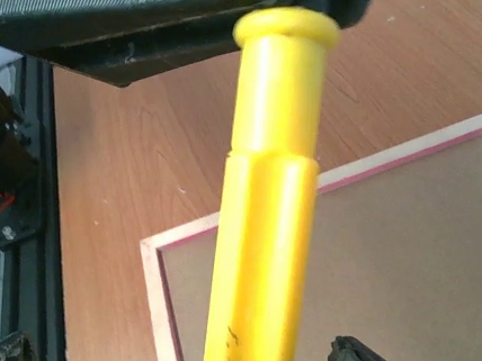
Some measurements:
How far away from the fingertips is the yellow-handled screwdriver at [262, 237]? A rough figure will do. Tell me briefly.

roughly 0.03 metres

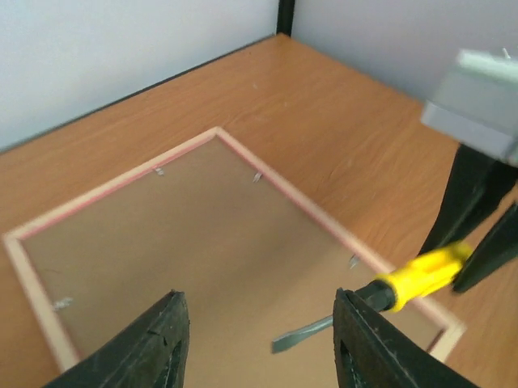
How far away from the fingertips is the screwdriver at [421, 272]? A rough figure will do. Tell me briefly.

roughly 0.11 metres

